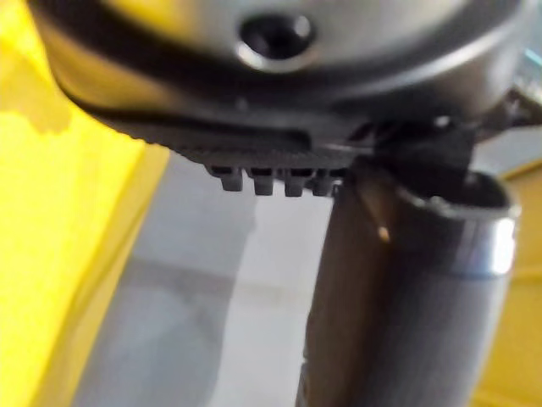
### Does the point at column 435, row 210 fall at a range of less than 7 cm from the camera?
Yes.

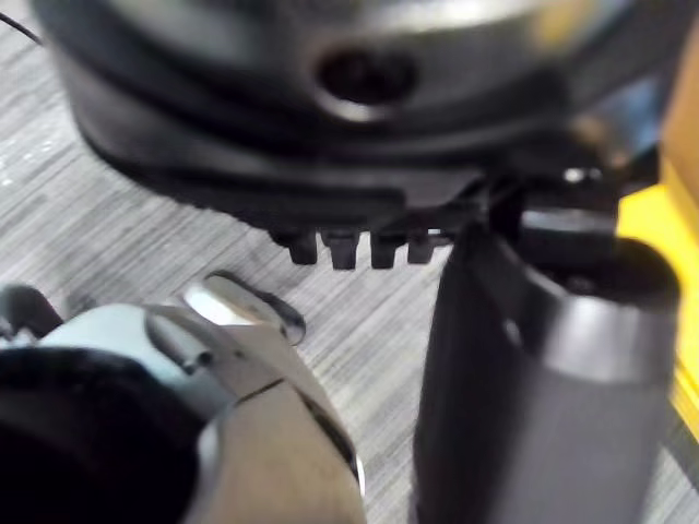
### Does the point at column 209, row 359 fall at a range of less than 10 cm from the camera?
Yes.

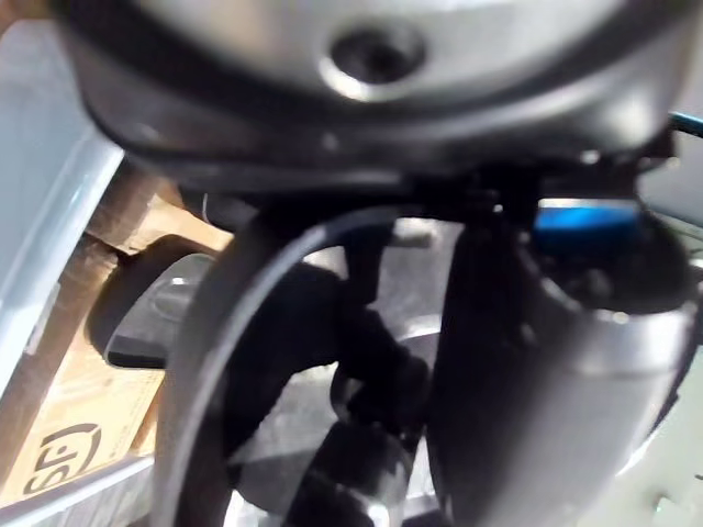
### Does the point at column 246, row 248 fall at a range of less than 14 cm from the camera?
Yes.

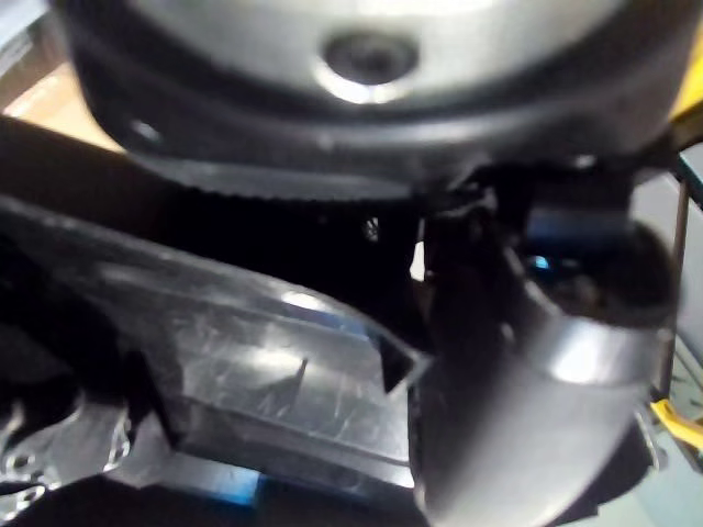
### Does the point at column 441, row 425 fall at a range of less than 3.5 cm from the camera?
No.

